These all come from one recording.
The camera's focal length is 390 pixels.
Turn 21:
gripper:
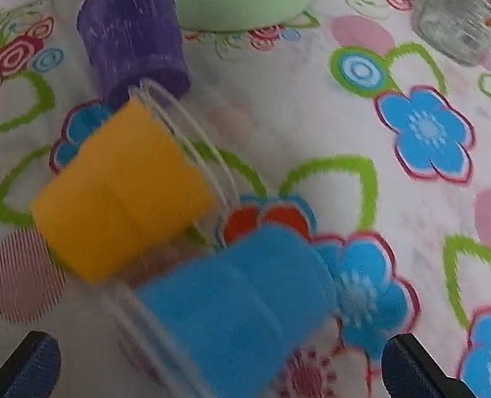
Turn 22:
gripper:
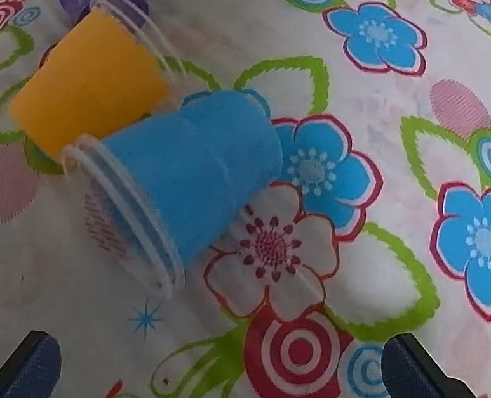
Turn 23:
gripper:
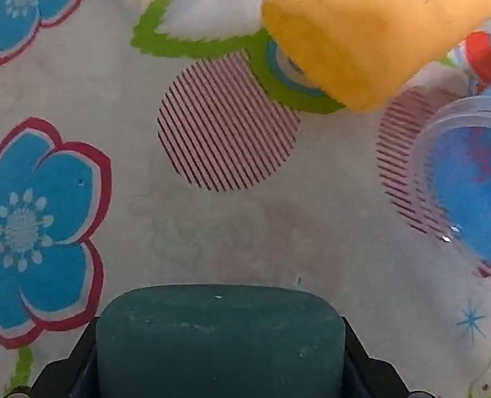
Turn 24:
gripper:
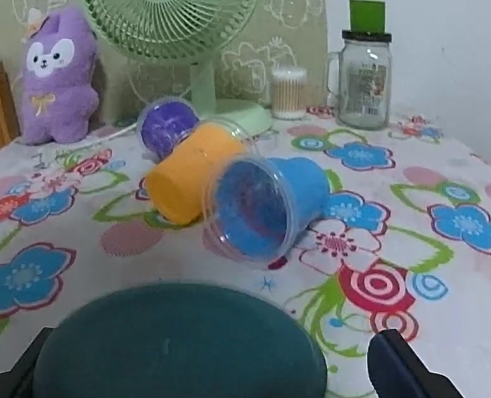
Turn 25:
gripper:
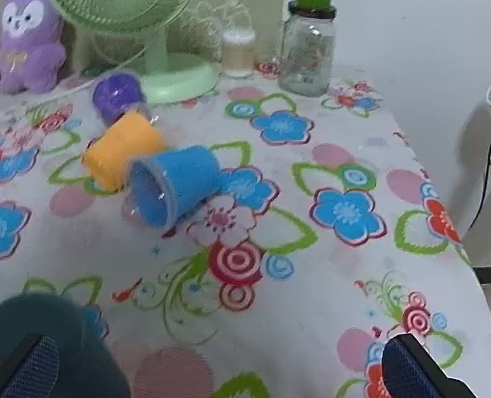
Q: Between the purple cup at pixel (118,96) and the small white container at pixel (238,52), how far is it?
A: That's roughly 0.238 metres.
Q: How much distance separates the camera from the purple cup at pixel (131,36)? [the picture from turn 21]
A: 0.209 metres from the camera.
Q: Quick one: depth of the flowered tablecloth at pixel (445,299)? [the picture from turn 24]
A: The flowered tablecloth at pixel (445,299) sits about 0.230 metres away.
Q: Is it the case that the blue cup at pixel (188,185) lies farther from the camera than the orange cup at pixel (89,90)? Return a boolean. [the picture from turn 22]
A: False
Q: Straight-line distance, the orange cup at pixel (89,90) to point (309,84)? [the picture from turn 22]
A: I'd say 0.140 metres.
